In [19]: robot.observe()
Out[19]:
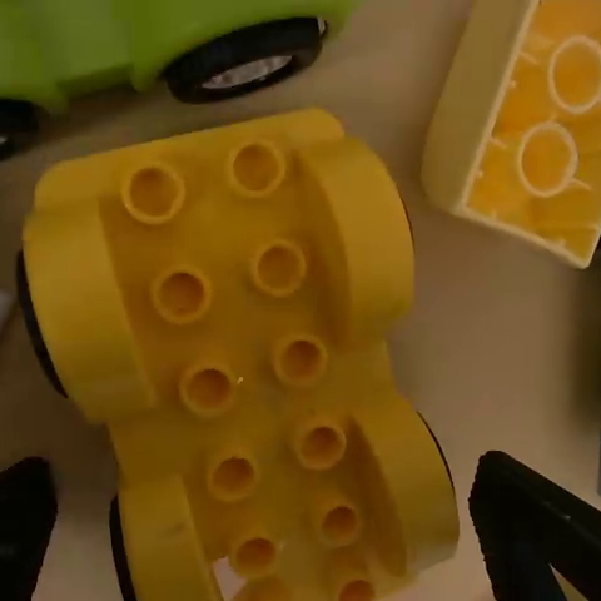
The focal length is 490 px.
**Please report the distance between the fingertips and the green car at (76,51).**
8.0 centimeters

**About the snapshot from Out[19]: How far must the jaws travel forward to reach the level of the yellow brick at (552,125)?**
2.8 centimeters

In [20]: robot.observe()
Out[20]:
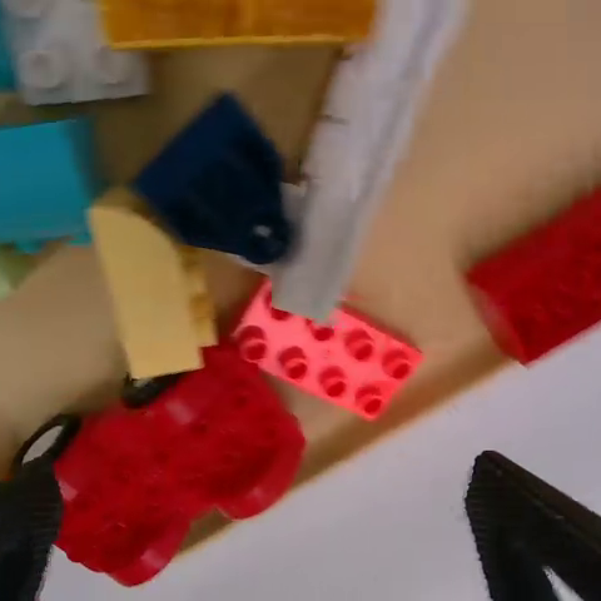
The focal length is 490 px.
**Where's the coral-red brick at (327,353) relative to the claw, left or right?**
right

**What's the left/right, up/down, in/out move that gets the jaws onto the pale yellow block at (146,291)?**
left: 3.1 centimeters, up: 1.9 centimeters, forward: 4.8 centimeters

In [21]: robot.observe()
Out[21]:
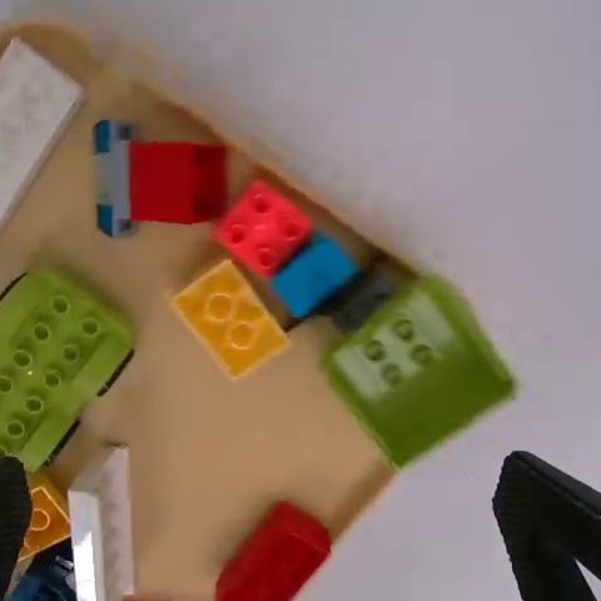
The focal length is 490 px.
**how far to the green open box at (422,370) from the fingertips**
14.1 centimeters

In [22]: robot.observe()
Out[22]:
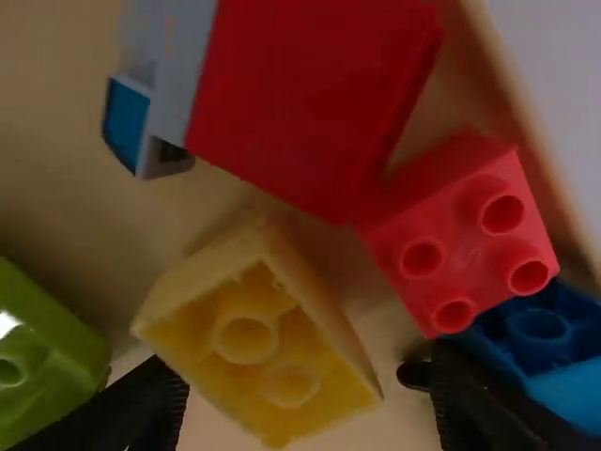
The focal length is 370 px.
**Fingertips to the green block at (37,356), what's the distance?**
6.3 centimeters

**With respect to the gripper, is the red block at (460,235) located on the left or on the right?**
right

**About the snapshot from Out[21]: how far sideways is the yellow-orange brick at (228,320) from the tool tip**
left: 1.6 centimeters

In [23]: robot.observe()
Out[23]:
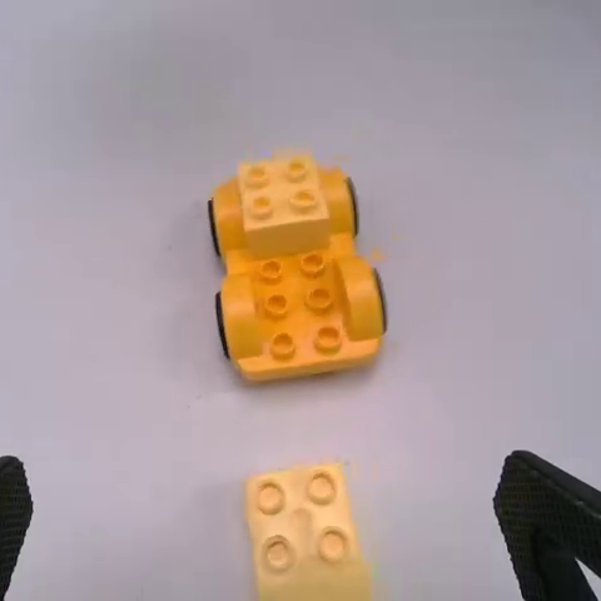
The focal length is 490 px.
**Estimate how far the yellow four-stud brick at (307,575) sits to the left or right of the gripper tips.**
right: 1.2 centimeters

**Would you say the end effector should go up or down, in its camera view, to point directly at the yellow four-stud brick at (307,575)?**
down

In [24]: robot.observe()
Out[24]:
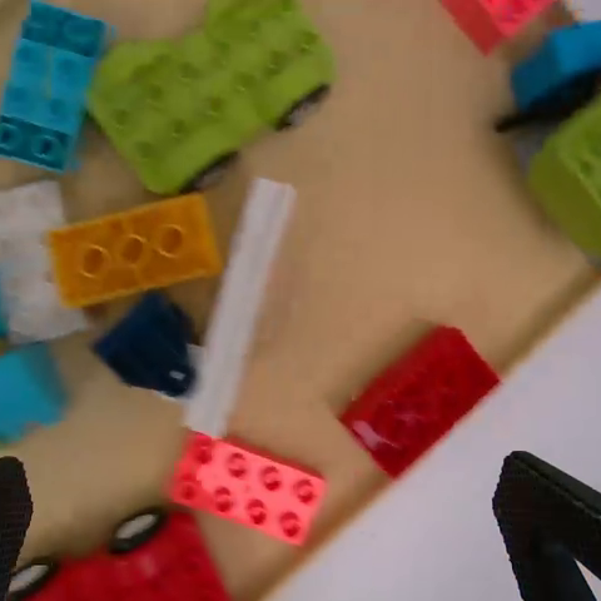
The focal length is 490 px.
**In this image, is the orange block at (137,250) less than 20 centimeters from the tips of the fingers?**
yep

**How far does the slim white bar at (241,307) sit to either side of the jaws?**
left: 0.8 centimeters

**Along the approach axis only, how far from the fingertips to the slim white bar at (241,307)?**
9.4 centimeters

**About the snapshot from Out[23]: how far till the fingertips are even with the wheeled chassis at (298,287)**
9.6 centimeters

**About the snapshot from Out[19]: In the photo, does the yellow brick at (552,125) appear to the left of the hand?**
nope

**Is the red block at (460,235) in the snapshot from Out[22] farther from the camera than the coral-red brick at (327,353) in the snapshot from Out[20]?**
nope

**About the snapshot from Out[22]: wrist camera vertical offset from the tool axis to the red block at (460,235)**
up: 4.0 centimeters

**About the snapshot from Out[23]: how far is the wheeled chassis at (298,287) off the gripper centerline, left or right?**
right: 1.3 centimeters

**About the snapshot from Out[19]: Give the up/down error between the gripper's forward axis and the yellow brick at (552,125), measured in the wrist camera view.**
up: 6.3 centimeters

